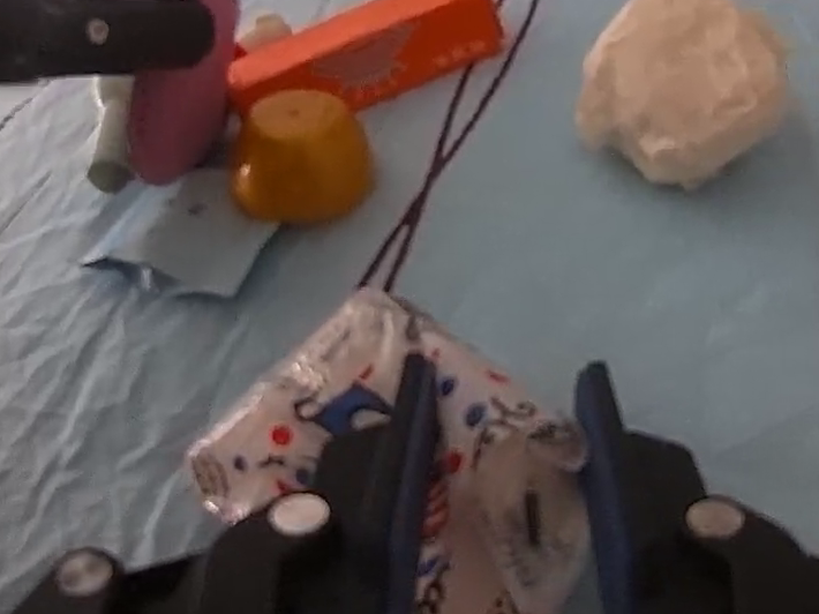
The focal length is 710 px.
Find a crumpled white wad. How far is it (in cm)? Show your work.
Pixel: (682, 96)
Edges: (600, 34), (771, 135)
Apparent span = √((771 − 600)² + (135 − 34)²) = 199 px
Real span ≈ 5.1 cm
Depth = focal length × real span / apparent span = 710 × 5.1 / 199 = 18.2 cm
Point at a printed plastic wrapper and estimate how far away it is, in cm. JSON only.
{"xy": [284, 448], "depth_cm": 11.7}
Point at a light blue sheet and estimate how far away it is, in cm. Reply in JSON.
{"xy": [180, 257], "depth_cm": 18.1}
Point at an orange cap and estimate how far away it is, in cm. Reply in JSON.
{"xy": [301, 159], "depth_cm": 18.3}
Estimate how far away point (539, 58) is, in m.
0.23
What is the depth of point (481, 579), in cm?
10.2
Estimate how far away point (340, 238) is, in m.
0.19
